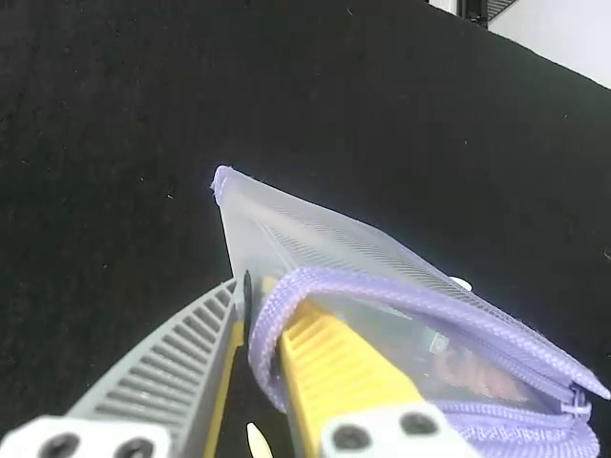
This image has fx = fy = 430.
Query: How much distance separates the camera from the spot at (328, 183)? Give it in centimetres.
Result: 32.0 centimetres
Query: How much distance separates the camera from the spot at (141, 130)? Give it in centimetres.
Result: 28.7 centimetres
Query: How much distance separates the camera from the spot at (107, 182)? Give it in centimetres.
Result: 27.5 centimetres
